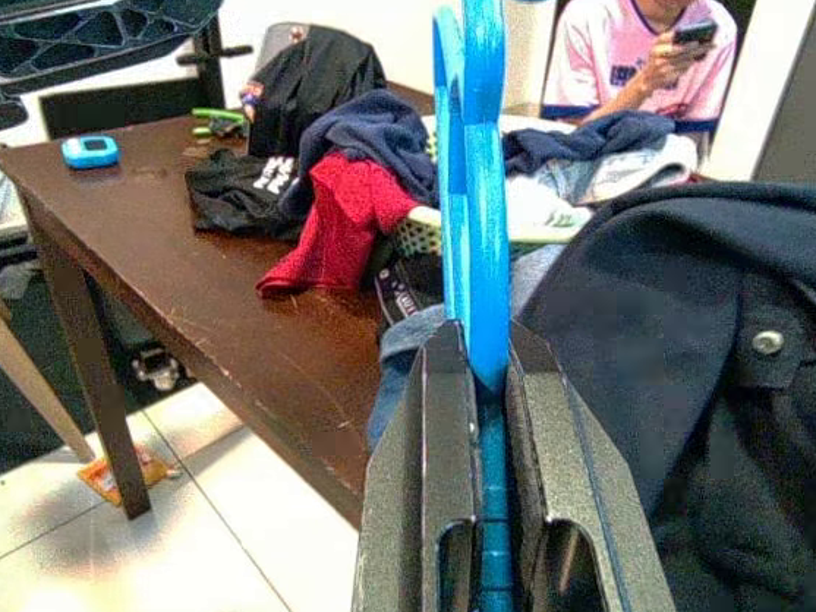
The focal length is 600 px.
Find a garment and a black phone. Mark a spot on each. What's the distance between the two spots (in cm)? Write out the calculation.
Garment: at (362, 202), depth ≈ 49.2 cm
Black phone: at (698, 30), depth ≈ 101.9 cm
Offset across the image ≈ 62.5 cm
Depth offset = 101.9 - 49.2 = 52.7 cm
Distance = sqrt(offset across the image^2 + depth offset^2) = sqrt(62.5^2 + 52.7^2) = 81.8 cm
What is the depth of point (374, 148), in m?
0.515
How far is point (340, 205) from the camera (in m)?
0.505
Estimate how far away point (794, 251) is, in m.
0.221
